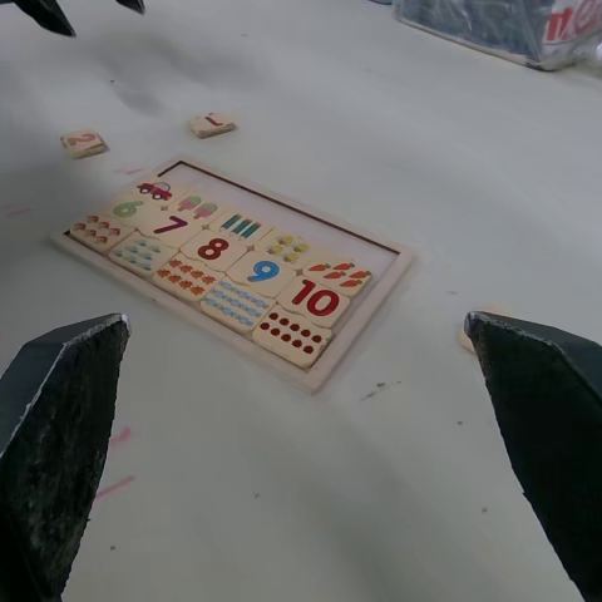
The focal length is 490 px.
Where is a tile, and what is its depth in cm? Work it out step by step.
Position in the image: (289, 335)
Edge pixels: (261, 322), (322, 352)
Span in the image = √((322 − 261)² + (352 − 322)²) = 68 px
Real span ≈ 3.6 cm
Depth = focal length × real span / span in the image = 490 × 3.6 / 68 = 25.9 cm
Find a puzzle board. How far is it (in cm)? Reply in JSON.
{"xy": [280, 279], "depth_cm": 28.2}
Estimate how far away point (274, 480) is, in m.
0.201
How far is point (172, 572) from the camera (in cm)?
17.6
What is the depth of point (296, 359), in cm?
24.3
